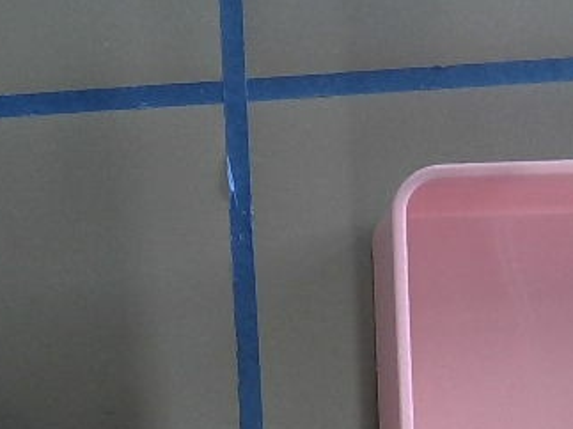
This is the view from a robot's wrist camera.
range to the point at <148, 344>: 0.357 meters
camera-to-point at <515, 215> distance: 0.365 meters
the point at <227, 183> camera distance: 0.363 meters
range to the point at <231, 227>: 0.362 meters
